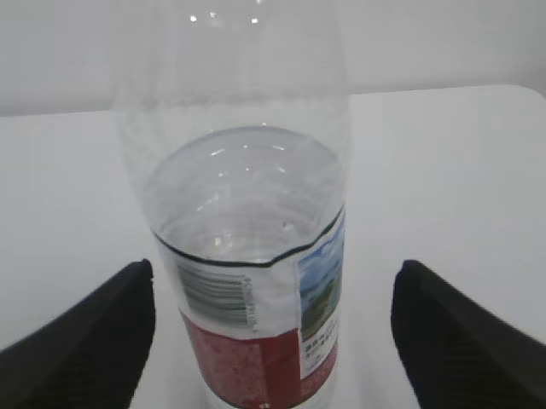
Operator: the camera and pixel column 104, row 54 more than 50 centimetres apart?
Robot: no
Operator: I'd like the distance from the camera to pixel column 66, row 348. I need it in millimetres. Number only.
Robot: 77
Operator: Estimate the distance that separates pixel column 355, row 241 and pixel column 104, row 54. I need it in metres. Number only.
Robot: 0.292
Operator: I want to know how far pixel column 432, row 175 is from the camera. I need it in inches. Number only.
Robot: 12.3
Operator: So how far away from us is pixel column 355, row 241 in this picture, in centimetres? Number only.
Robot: 26.7
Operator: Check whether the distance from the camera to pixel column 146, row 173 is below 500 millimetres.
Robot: yes
